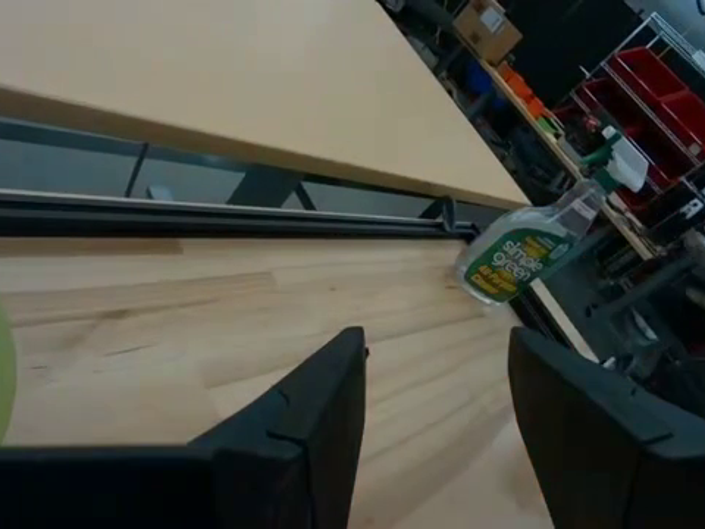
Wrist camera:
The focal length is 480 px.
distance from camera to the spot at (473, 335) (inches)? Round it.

Around 24 inches

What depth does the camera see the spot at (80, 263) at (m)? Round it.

Around 0.34 metres

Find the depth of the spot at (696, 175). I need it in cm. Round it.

Around 337 centimetres

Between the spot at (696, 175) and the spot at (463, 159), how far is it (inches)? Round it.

Around 137 inches

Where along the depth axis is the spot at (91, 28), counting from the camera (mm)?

Around 449 millimetres

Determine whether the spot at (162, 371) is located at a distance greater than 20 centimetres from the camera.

Yep

